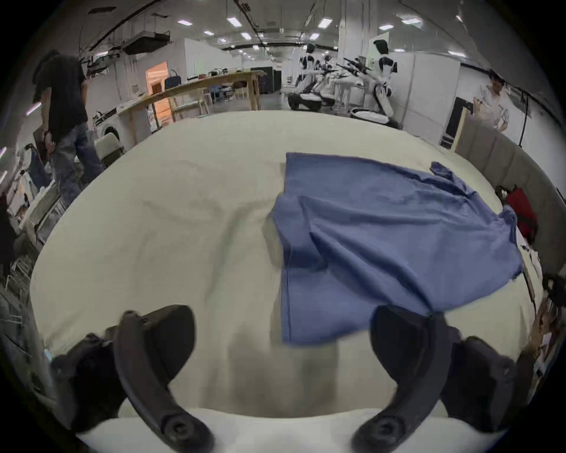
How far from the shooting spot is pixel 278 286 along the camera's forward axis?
0.480ft

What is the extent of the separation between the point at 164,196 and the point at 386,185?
1.296 feet

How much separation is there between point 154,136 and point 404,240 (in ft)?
3.487

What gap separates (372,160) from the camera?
300mm

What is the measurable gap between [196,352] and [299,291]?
0.352ft

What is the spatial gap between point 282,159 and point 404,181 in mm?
253

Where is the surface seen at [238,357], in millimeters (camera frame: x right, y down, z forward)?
(-35, 103, 103)

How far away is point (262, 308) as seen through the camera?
0.132 metres

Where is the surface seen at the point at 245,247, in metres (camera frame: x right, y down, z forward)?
(-0.041, 0.022, 0.175)

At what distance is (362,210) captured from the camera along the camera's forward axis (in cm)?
20.8

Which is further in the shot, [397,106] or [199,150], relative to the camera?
[397,106]

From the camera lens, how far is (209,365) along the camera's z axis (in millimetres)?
96

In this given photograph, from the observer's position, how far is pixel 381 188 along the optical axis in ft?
0.825

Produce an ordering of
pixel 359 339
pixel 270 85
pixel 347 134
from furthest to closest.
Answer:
pixel 270 85, pixel 347 134, pixel 359 339

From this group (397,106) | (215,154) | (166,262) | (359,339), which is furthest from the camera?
(397,106)

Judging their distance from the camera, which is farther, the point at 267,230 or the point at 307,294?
the point at 267,230

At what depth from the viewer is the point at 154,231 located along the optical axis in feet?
0.621

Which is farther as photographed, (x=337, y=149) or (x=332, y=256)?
(x=337, y=149)

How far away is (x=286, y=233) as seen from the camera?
0.183 metres

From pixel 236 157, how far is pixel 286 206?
19.9cm

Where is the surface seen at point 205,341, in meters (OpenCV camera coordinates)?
(-0.065, 0.096, 0.109)

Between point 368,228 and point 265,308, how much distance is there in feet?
0.505

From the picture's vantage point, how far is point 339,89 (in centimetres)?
300.3
